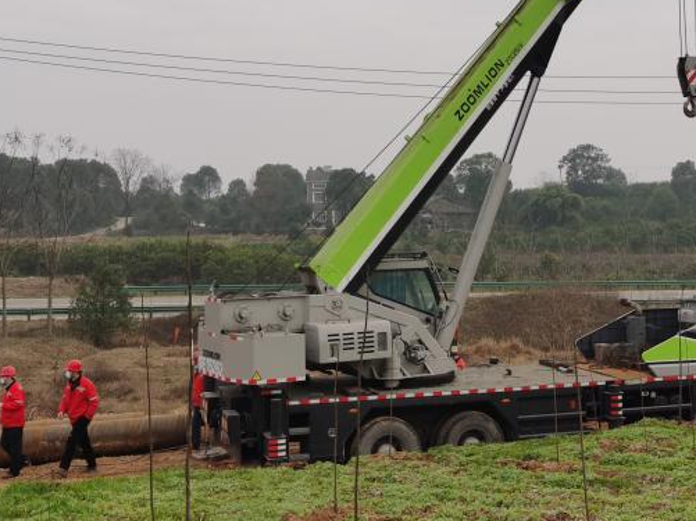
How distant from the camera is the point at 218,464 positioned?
14108mm

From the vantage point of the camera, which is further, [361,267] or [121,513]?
[361,267]

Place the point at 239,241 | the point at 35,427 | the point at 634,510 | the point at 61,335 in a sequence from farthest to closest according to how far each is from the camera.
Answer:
the point at 239,241 → the point at 61,335 → the point at 35,427 → the point at 634,510

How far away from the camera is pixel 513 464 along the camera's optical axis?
12.5 metres

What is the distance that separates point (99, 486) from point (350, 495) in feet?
10.5

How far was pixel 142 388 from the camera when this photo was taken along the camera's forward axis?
22.7 meters

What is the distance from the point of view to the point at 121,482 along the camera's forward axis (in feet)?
41.5

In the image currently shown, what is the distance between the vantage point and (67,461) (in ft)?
45.6

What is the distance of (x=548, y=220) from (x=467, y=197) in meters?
5.81

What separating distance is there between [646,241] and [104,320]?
32.1 meters

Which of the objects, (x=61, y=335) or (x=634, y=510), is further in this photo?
(x=61, y=335)

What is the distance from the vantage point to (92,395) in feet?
44.5

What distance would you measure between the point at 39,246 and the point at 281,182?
77.5ft

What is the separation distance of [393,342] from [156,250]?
2891cm

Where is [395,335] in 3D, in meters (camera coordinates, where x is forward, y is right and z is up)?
(13.46, 0.67, -1.01)

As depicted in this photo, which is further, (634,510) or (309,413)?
(309,413)

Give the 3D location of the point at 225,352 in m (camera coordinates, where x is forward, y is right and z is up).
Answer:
(13.16, -1.55, -1.17)

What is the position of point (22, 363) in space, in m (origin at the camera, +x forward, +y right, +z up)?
(25.02, -7.75, -2.41)

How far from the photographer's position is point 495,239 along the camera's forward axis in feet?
160

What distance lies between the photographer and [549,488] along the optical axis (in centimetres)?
1116

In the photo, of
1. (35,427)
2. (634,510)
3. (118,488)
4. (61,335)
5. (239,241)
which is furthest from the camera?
(239,241)

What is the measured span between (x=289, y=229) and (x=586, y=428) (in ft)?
116

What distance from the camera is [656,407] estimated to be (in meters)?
14.9
